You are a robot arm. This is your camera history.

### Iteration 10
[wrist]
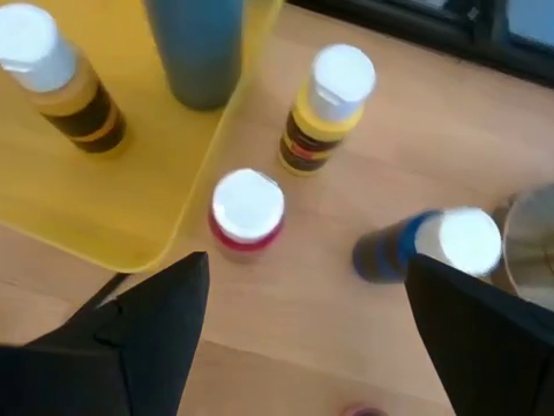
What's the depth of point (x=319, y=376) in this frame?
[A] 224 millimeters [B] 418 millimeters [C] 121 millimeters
A

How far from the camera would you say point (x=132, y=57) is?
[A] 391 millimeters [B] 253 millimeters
B


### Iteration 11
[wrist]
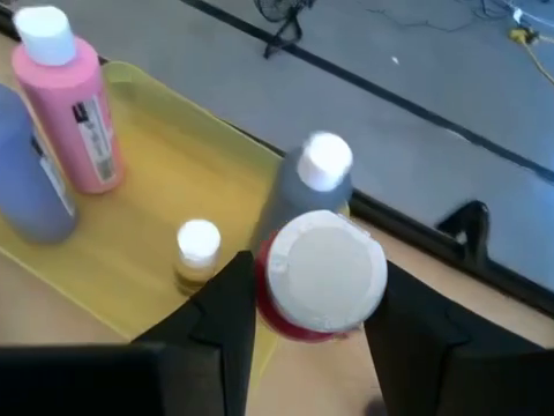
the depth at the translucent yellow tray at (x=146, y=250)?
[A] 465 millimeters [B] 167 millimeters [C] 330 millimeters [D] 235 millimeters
C

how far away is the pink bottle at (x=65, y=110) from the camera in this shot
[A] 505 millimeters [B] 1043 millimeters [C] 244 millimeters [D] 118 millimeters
C

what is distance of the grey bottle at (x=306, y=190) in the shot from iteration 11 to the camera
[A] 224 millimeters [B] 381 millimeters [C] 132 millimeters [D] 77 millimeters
A

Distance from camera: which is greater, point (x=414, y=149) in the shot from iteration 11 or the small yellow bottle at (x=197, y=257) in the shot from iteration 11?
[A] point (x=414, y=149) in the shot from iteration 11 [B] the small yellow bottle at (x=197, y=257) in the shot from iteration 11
A


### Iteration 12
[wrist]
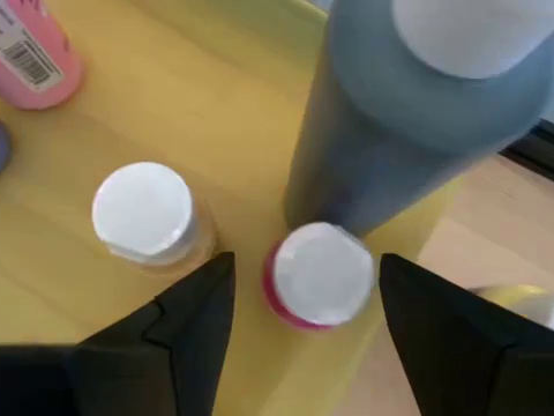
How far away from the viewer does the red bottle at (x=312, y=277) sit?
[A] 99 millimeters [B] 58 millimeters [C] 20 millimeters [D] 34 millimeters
A

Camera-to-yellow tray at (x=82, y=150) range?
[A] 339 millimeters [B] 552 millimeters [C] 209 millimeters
C

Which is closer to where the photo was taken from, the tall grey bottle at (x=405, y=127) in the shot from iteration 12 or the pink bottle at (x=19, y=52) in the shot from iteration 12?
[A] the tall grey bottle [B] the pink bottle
A


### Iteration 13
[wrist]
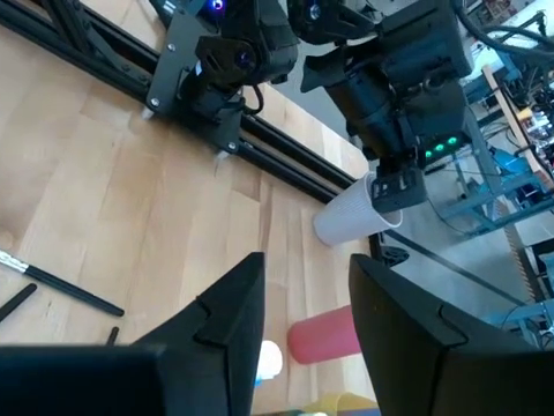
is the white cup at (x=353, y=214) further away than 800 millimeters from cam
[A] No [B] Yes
A


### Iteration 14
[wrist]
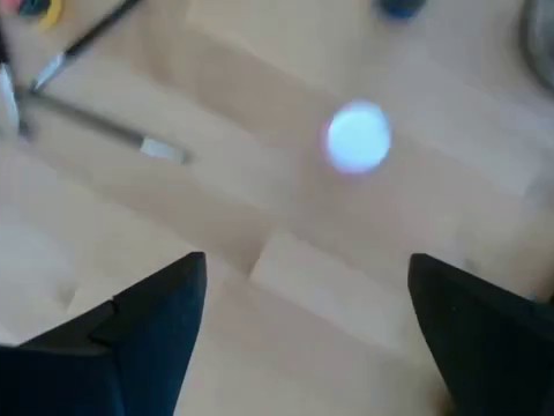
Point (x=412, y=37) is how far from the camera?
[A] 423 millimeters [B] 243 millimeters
B

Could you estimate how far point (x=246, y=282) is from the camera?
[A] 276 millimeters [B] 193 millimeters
A

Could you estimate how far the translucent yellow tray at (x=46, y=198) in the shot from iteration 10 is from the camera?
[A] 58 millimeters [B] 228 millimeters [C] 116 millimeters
B

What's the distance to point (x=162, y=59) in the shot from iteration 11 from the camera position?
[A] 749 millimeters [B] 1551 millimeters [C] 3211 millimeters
B

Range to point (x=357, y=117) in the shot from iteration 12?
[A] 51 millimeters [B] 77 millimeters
B

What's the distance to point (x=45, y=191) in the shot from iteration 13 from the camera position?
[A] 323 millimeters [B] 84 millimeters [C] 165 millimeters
A

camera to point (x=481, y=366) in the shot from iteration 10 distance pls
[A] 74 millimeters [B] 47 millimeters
A

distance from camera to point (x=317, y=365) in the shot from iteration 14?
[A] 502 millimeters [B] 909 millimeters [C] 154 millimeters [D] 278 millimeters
D

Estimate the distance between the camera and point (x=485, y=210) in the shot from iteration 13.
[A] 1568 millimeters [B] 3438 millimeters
B

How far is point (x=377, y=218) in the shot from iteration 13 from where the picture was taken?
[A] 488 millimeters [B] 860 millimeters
A

